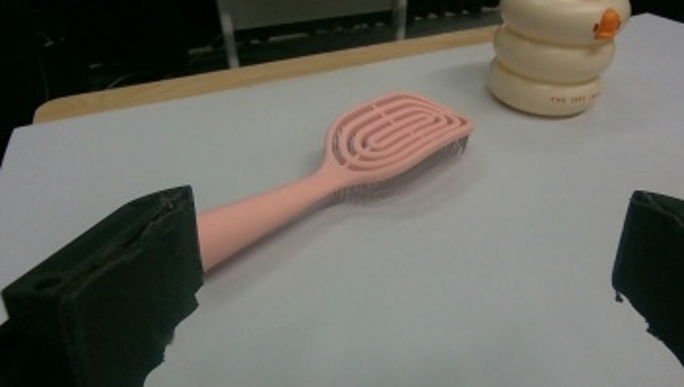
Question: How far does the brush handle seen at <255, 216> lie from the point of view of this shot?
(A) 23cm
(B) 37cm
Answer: A

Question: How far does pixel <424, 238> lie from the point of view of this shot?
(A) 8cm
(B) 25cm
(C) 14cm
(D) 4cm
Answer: B

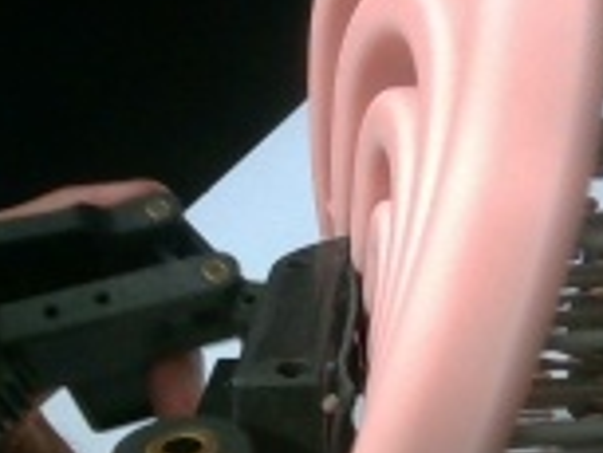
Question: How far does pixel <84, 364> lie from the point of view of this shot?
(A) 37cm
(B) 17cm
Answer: B

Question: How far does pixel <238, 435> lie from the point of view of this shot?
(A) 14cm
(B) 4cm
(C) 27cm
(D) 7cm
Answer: D

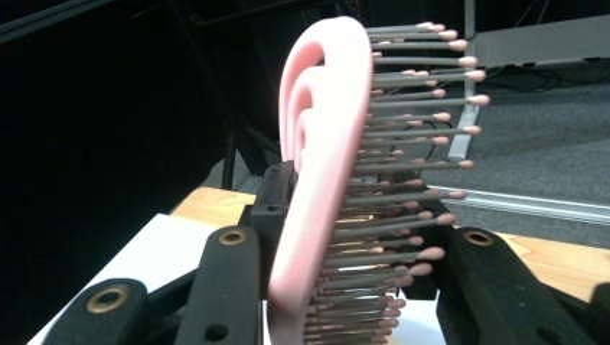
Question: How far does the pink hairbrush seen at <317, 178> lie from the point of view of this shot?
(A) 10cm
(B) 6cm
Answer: B

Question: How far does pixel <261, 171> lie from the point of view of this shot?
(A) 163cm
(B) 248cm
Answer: A

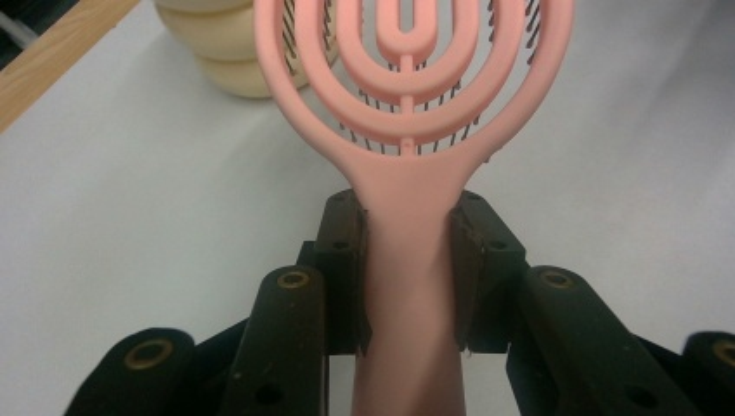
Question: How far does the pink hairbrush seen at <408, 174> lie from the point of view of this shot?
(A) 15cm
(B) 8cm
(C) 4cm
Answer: B

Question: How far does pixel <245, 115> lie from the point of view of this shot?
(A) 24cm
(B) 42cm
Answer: A

